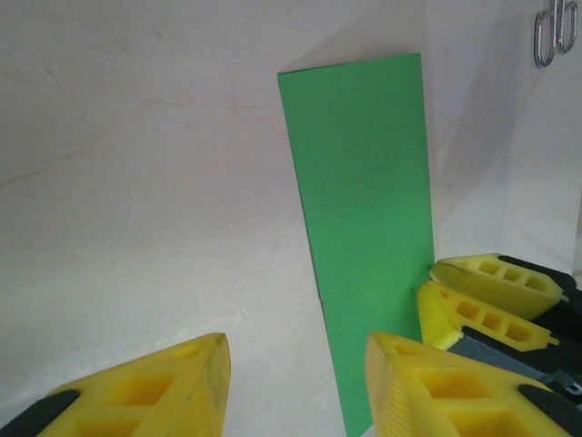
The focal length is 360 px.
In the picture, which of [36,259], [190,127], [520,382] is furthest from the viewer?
[190,127]

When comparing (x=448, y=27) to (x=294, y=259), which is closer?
(x=294, y=259)

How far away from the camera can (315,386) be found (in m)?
0.17

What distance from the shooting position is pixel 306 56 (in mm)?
143

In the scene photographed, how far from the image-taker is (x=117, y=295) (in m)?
0.11

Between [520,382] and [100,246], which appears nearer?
[520,382]

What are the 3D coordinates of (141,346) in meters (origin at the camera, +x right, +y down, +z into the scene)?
(-0.048, 0.041, 0.114)

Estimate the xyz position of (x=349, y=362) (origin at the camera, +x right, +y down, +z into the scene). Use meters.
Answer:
(0.031, 0.077, 0.189)

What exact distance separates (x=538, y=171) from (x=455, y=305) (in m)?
0.26

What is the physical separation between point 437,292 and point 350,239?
6.2cm

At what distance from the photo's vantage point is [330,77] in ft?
0.51

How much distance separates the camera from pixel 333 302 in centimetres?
17.4

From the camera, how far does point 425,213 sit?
22.2 cm

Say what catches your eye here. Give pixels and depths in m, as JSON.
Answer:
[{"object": "sheet", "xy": [365, 228], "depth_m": 0.183}]

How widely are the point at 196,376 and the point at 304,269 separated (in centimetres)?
9.3

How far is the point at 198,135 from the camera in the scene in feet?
0.39

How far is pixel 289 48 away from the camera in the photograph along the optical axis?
0.452 ft

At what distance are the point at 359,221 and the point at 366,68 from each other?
73mm
